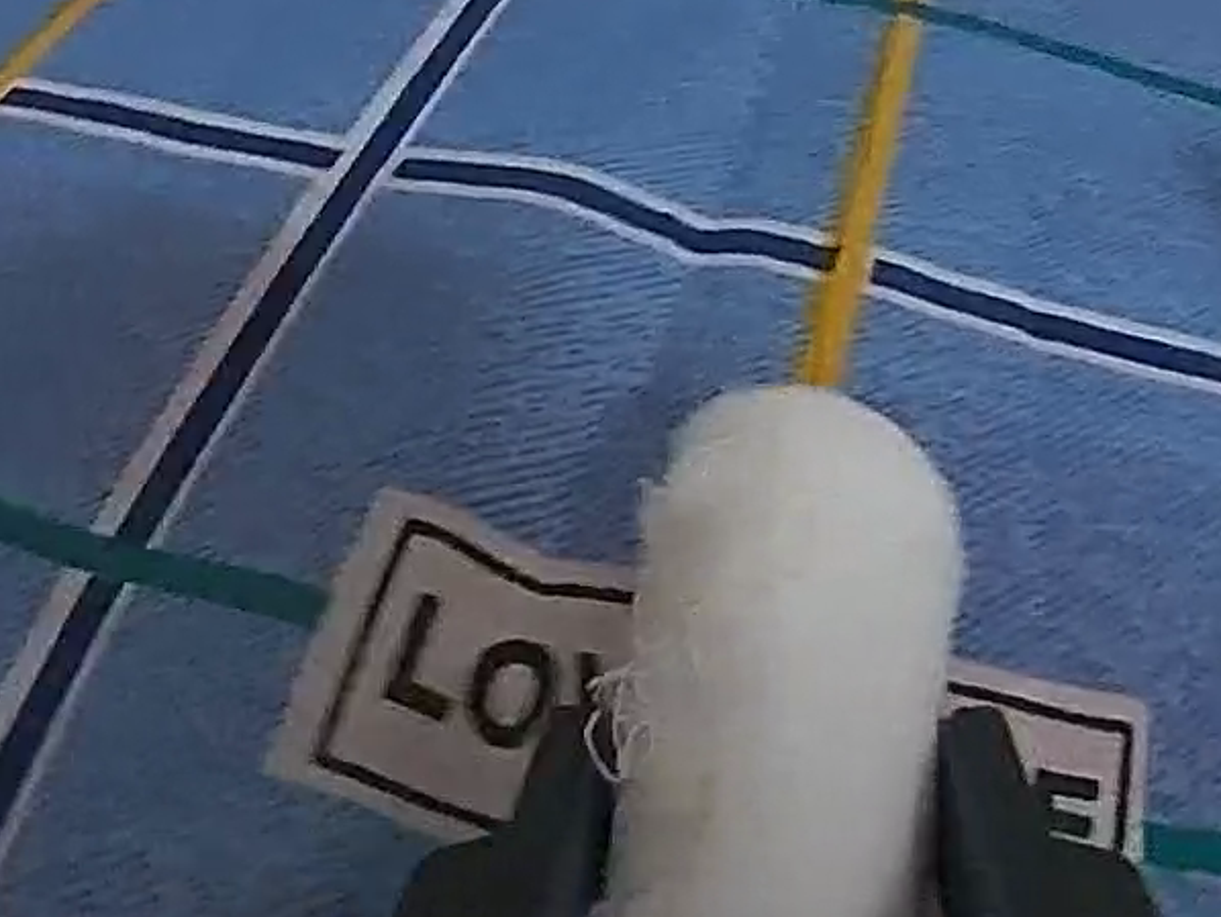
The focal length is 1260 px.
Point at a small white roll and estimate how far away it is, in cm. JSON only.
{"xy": [778, 695], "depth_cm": 10.5}
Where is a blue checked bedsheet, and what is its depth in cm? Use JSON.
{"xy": [405, 199], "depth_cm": 17.4}
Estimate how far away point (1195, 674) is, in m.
0.139
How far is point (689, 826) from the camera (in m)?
0.099
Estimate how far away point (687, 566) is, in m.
0.115
